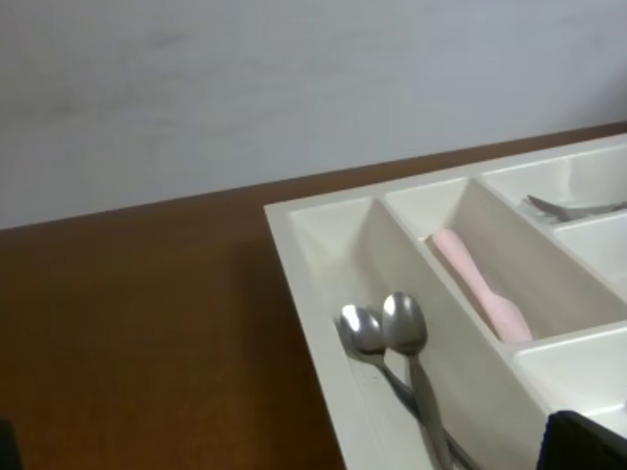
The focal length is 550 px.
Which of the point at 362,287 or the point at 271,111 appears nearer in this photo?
the point at 362,287

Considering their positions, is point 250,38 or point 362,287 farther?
point 250,38

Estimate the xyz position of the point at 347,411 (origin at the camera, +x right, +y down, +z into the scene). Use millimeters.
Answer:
(16, 83, 257)

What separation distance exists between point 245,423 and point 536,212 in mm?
302

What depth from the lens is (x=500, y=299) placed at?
0.38 meters

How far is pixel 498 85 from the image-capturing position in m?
0.62

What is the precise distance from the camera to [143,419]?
1.081 feet

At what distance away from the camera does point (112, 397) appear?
1.148 ft

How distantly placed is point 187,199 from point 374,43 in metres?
0.26

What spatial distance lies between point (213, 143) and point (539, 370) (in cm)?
42.1

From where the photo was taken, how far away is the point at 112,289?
1.526 feet

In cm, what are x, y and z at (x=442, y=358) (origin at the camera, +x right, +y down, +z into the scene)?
(7.7, 7.4, 33.2)

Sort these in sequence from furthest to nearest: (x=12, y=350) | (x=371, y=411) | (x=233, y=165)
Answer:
1. (x=233, y=165)
2. (x=12, y=350)
3. (x=371, y=411)

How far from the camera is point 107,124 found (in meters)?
0.57

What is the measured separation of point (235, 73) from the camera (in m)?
0.57

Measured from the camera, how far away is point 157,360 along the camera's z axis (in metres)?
0.38

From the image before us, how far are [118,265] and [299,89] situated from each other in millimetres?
262

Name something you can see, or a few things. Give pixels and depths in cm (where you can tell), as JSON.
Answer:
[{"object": "container", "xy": [323, 289]}, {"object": "pale wall", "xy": [163, 60], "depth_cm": 55.2}]
